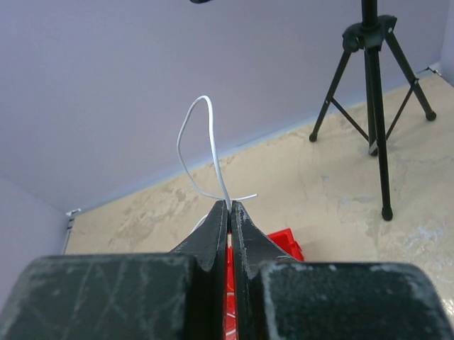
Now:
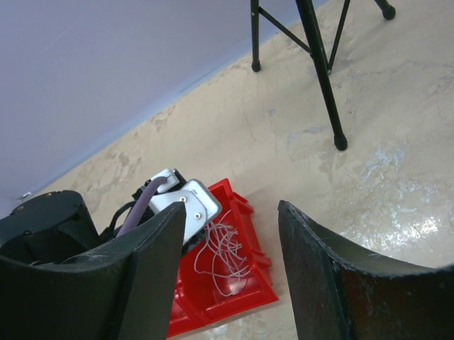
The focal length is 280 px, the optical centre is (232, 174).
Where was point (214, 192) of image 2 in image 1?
[276, 238]
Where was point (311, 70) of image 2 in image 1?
[362, 149]
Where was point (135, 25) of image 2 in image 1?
[221, 90]
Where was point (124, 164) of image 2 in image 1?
[180, 200]
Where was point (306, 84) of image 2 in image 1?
[356, 160]
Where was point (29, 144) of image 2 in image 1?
[99, 167]
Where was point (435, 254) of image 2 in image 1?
out of view
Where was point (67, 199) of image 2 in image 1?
moved
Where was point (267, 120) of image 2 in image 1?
[320, 183]
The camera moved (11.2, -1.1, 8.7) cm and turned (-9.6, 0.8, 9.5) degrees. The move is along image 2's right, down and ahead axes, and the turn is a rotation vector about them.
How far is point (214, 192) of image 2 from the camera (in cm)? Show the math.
Match in image 1: (276, 238)
Lens distortion: small
Without the rotation = (276, 238) rotated by (9.6, -0.8, -9.5) degrees = (277, 183)
Shift in x = 277 − 214 = 63 px
Pixels from centre = 277 − 232 = 45 px
Depth = (focal length × move right − pixels from centre × move ahead) ÷ shift = (280 × 11.2 − 45 × 8.7) ÷ 63 = (3136 − 391.5) ÷ 63 = 2744.5 ÷ 63 = 43.6 cm
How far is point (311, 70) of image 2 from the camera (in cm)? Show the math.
Match in image 1: (362, 149)
Lens distortion: small
Without the rotation = (362, 149) rotated by (9.6, -0.8, -9.5) degrees = (352, 79)
Shift in x = 352 − 311 = 41 px
Pixels from centre = 352 − 232 = 120 px
Depth = (focal length × move right − pixels from centre × move ahead) ÷ shift = (280 × 11.2 − 120 × 8.7) ÷ 41 = (3136 − 1044) ÷ 41 = 2092 ÷ 41 = 51.0 cm
